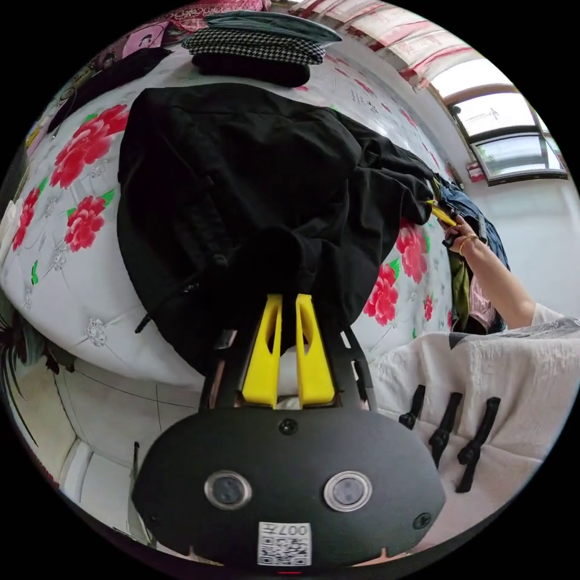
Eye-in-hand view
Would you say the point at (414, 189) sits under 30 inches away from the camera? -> Yes.
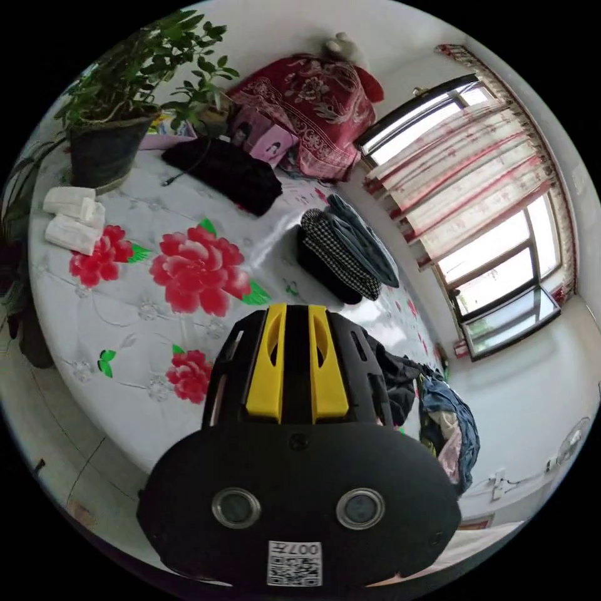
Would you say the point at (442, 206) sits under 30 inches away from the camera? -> No.
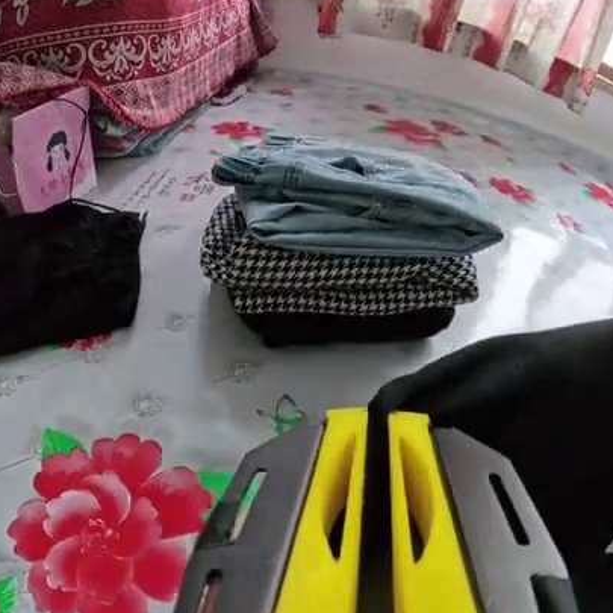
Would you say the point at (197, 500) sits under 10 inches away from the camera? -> No.
